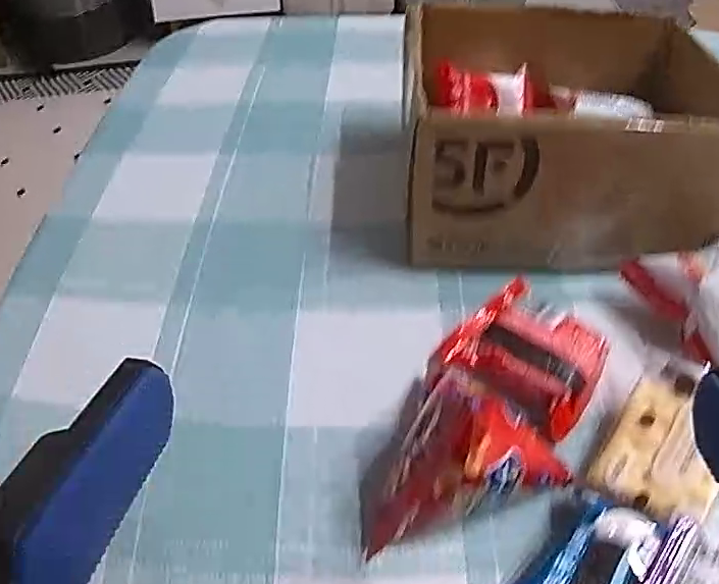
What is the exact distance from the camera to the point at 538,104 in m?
0.497

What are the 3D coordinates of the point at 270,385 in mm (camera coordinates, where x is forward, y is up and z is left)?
(359, -55, 51)

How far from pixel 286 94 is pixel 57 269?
0.289m

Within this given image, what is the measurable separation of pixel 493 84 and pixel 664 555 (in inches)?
14.67

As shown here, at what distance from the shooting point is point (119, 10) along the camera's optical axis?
1796 millimetres

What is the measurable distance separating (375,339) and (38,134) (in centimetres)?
153.1

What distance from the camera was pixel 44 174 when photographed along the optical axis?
4.632 ft

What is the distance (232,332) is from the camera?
1.271 feet

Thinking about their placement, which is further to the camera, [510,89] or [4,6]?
[4,6]

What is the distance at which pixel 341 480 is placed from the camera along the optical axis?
0.316m

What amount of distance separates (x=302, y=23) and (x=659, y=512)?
0.666 metres

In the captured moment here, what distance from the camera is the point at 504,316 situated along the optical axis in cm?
35.4

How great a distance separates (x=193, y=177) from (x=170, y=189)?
22 mm

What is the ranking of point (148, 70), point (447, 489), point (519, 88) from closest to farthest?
1. point (447, 489)
2. point (519, 88)
3. point (148, 70)

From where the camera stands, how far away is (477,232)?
0.389 m

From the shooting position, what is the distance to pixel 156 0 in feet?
5.582

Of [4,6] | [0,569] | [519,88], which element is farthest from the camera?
[4,6]

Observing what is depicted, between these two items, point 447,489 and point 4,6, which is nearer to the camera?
point 447,489

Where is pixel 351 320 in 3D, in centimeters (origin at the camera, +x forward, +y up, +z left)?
(39.2, -1.8, 0.5)

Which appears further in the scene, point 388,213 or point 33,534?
point 388,213

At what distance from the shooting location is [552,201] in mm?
364

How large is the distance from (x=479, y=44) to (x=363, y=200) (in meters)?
0.159

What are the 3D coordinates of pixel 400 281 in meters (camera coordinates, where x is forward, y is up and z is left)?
(0.415, 0.007, -0.027)
